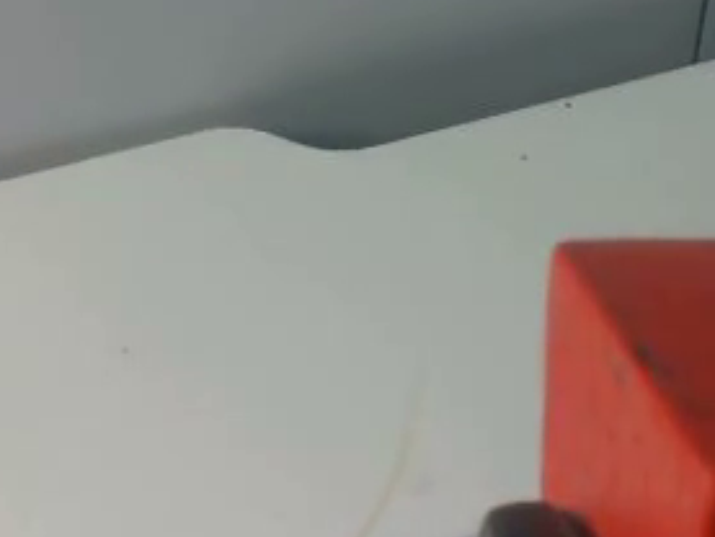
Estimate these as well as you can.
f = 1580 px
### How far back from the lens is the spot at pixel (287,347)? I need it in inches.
24.1 inches

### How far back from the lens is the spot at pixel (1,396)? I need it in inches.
24.0 inches

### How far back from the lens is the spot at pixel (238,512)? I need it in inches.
22.5 inches

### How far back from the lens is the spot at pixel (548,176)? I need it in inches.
25.5 inches

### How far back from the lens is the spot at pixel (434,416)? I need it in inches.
23.1 inches

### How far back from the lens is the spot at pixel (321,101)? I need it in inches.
27.4 inches

